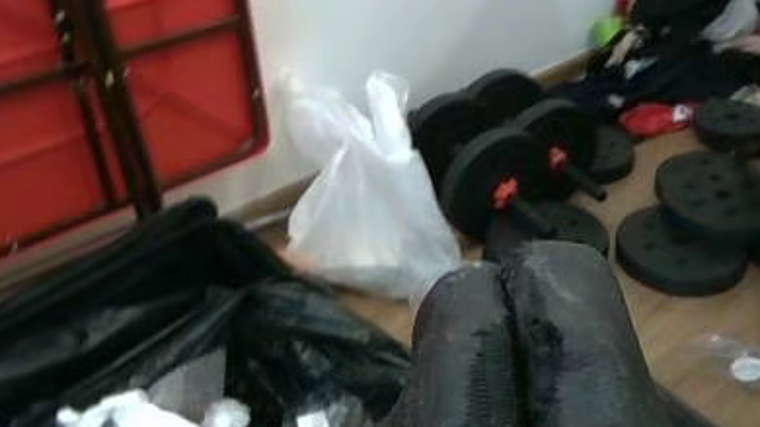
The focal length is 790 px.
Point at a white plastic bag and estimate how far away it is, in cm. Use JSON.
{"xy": [369, 231], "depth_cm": 121.7}
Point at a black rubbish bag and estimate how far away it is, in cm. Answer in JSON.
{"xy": [184, 289], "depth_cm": 89.9}
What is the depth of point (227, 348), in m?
0.834
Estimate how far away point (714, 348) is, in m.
1.119
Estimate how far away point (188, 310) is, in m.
0.878
